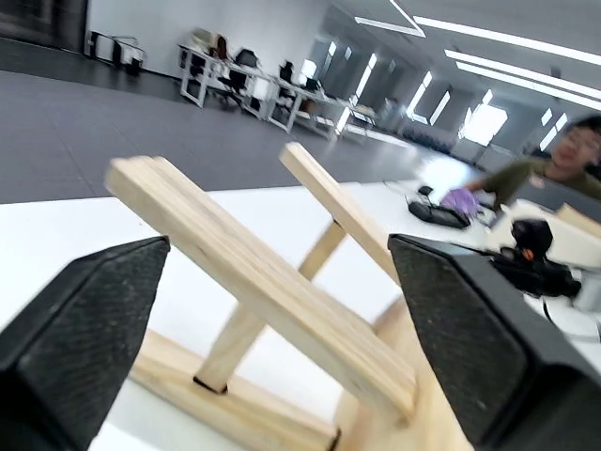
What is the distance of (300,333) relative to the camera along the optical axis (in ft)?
0.434

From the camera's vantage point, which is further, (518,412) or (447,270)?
(447,270)

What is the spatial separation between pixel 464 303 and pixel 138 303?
0.272 ft

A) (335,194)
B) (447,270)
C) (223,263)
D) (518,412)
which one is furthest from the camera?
(335,194)

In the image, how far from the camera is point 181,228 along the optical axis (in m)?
0.125

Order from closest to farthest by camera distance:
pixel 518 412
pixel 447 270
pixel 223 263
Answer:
pixel 518 412, pixel 447 270, pixel 223 263

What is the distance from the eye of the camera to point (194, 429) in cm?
21.4

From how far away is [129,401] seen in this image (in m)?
0.219

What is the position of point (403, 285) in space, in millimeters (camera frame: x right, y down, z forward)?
(32, 14, 90)

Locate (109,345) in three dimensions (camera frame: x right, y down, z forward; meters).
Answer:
(-0.045, 0.025, 0.067)

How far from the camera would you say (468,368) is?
0.058 m

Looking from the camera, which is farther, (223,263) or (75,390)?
(223,263)

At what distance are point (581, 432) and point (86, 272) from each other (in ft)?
0.293

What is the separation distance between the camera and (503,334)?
0.049m

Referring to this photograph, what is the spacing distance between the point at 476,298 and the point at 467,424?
28 millimetres

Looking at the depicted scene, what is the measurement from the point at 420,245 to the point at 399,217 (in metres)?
0.802

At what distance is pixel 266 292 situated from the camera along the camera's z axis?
0.428 feet

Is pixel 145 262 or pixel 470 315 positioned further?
pixel 145 262

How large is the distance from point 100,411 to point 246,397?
189 mm

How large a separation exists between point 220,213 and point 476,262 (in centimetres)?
12.0

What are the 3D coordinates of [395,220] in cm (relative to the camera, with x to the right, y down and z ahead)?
(27.1, -5.5, 81.1)

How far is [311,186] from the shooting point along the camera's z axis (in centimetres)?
24.3

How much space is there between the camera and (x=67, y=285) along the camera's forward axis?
0.059m
